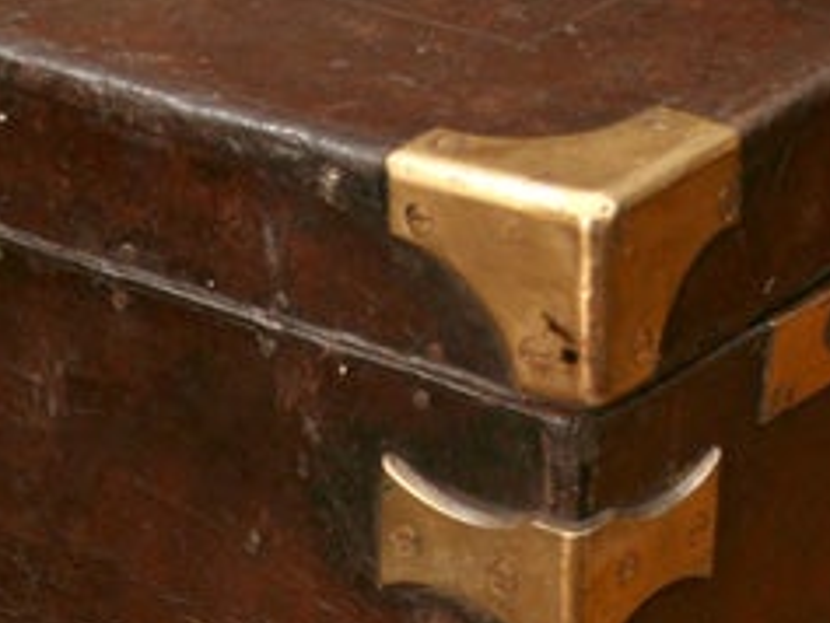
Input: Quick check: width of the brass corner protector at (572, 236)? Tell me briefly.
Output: 0.07 m, roughly.
